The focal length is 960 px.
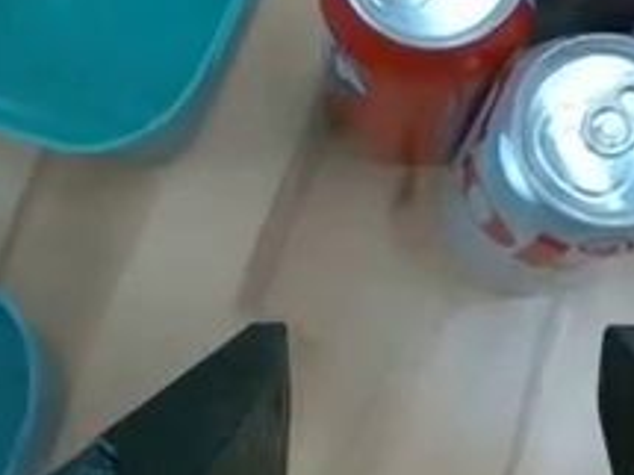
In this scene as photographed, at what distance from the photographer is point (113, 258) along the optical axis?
378 millimetres

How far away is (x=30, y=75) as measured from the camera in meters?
0.39

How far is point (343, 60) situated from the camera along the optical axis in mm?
290

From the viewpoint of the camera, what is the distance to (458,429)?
1.190 feet

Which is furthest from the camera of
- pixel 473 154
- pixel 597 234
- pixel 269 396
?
pixel 473 154

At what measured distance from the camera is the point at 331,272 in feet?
1.23

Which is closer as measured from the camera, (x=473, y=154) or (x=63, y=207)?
(x=473, y=154)

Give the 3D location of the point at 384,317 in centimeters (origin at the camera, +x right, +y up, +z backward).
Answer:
(2.7, -3.0, -37.1)

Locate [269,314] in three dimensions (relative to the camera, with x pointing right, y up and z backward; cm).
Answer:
(-1.8, -2.9, -37.3)

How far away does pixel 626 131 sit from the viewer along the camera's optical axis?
0.839 feet

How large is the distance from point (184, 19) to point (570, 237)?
0.20 m

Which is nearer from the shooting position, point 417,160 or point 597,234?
point 597,234

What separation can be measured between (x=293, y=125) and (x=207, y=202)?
0.151 feet

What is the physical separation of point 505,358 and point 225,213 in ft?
0.40

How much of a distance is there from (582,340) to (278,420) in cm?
29.3

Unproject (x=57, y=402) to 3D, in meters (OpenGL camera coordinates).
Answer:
(-0.098, -0.062, -0.368)

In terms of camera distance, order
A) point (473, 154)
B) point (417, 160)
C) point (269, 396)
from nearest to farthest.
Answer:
point (269, 396) < point (473, 154) < point (417, 160)

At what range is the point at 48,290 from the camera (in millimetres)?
377

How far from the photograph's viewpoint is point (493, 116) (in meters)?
0.27

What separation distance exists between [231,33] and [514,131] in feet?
0.36

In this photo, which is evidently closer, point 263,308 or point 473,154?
point 473,154

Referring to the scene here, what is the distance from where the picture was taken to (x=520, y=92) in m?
0.26
